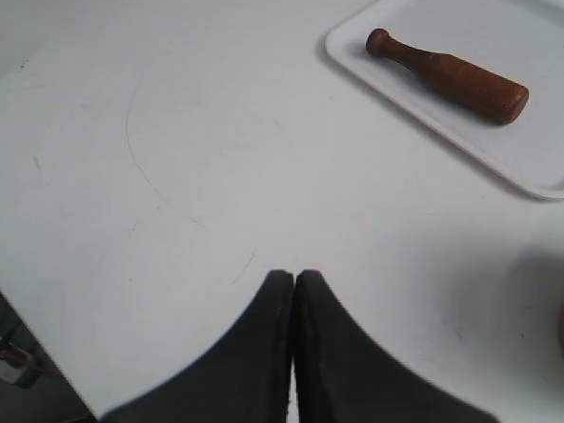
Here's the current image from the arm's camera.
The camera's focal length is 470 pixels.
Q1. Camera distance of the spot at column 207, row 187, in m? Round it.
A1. 0.38

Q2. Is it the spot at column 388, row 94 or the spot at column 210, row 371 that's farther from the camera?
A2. spot at column 388, row 94

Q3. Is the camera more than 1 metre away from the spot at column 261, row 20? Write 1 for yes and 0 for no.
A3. 0

